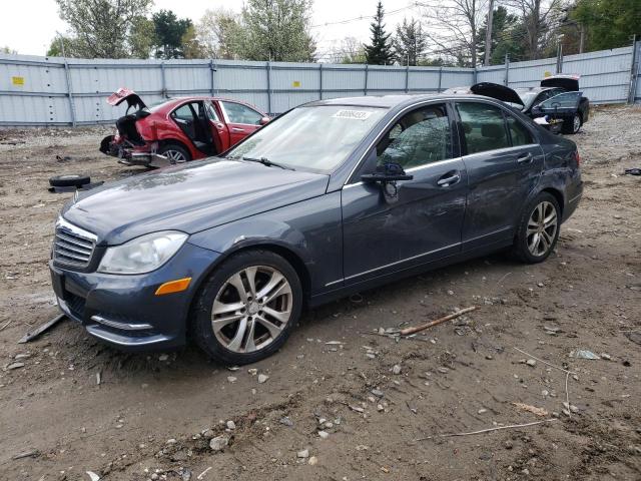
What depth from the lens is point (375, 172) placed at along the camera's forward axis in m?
3.71

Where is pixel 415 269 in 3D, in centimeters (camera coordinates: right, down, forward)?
(73, 22, 412)

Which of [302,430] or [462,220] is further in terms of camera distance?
[462,220]

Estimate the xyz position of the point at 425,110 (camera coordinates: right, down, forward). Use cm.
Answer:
(83, -103, 423)

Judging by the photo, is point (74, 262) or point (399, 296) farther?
point (399, 296)

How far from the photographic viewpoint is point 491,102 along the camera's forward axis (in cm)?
477

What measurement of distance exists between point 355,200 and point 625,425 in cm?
202

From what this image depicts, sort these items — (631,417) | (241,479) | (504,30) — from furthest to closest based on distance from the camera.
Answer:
(504,30) > (631,417) > (241,479)

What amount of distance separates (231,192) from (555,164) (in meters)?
3.28

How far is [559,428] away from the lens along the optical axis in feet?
9.10

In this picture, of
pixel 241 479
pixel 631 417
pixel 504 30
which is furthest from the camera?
pixel 504 30

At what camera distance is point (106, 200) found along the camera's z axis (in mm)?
3459

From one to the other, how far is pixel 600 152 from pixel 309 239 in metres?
11.3

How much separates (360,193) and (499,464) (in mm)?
1876

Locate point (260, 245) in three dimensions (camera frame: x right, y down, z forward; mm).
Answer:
(-359, 27, 3221)

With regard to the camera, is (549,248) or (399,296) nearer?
(399,296)

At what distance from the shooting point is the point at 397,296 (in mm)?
4391

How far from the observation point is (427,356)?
3.49 meters

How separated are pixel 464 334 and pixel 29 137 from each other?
16595mm

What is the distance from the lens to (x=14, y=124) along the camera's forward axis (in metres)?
17.5

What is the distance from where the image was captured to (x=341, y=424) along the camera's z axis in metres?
2.80

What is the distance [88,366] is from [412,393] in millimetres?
2001

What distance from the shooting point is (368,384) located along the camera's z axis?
124 inches
